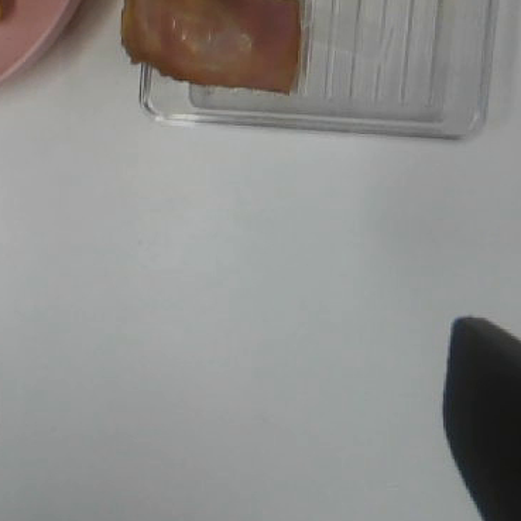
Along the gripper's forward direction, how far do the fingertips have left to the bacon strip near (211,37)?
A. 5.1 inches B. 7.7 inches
B. 7.7 inches

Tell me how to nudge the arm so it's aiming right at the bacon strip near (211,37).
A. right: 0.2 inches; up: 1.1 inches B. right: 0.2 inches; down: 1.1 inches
A. right: 0.2 inches; up: 1.1 inches

